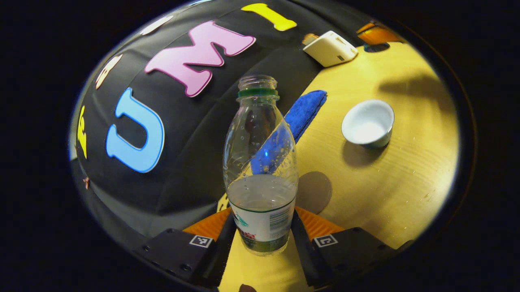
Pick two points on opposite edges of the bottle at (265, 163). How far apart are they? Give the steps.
Actual size ≈ 5.4 cm
Edges: (223, 168), (296, 161)
Size in the image = √((296 − 223)² + (168 − 161)²) = 73 px
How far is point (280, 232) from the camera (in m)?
0.09
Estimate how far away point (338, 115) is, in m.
0.26
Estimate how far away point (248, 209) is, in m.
0.09
